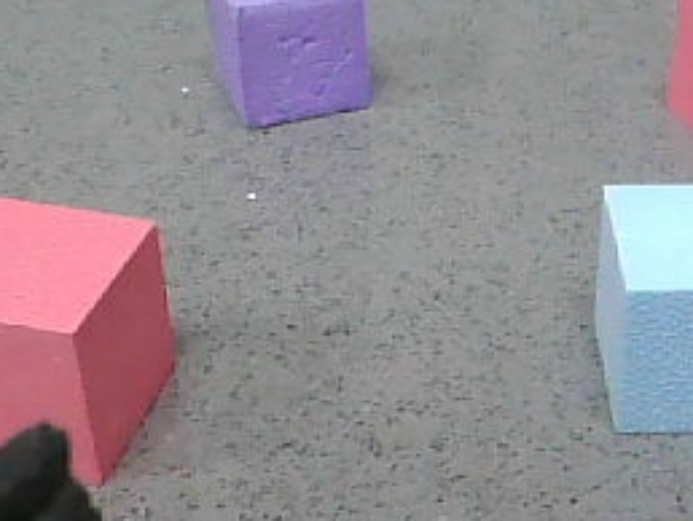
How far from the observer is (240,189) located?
55.7 centimetres

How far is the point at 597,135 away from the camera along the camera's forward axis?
58.0cm

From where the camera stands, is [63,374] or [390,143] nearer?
[63,374]

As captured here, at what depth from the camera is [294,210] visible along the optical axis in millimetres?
541

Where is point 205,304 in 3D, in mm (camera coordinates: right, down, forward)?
(-51, 16, 491)

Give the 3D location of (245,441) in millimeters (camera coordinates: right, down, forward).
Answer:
(-32, 58, 429)

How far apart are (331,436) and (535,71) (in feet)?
0.887

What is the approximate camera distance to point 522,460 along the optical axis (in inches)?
16.32

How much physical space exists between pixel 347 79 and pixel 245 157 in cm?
6.1

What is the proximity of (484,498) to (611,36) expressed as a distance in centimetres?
33.1

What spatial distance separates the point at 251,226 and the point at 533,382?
0.146 m

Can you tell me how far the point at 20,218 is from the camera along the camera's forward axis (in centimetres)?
43.1

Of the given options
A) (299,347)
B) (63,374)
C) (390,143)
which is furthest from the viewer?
(390,143)

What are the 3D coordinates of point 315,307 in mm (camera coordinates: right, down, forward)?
(-11, 17, 486)

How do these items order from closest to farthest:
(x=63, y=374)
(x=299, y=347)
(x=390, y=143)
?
(x=63, y=374) < (x=299, y=347) < (x=390, y=143)

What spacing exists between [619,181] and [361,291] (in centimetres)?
13.1

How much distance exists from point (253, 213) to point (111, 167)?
75 millimetres

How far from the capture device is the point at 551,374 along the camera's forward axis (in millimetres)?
447

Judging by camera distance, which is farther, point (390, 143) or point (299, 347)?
point (390, 143)

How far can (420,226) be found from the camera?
0.527 m

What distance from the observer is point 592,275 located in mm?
494

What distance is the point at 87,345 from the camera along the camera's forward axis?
15.47 inches
